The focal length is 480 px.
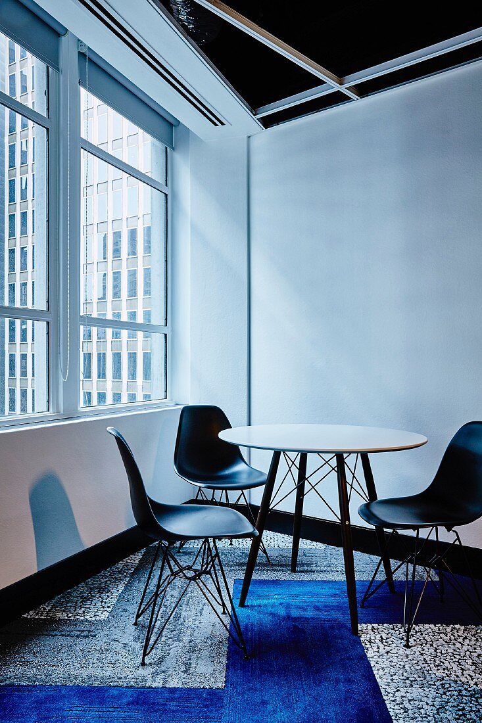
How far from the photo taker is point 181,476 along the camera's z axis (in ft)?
10.6

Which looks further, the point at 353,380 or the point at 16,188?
the point at 353,380

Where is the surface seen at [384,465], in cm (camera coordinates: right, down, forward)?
(98, 72, 329)

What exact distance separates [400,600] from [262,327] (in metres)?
2.11

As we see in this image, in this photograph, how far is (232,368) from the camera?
3.93 metres

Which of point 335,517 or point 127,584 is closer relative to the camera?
point 127,584

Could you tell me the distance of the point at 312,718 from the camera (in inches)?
71.1

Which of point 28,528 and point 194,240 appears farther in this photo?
point 194,240

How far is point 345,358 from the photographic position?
11.3ft

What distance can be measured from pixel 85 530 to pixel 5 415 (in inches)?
33.9

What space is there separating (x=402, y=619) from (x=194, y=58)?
3.42 metres

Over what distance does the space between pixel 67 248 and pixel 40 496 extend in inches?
60.2

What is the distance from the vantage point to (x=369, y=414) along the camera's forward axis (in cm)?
335

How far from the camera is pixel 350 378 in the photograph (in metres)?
3.42

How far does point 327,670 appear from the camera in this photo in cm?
209

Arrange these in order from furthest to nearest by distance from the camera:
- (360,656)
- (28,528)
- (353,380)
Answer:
(353,380), (28,528), (360,656)

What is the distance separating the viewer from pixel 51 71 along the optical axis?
2.99 metres

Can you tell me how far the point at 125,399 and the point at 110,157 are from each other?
180 cm

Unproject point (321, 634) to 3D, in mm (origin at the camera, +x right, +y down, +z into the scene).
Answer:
(399, 1348, 2361)

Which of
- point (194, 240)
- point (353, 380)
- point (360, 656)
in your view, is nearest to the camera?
point (360, 656)

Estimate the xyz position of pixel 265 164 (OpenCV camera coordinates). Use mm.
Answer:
(200, -1578, 3834)

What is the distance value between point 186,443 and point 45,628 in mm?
1436

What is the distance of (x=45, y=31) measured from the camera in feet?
9.52
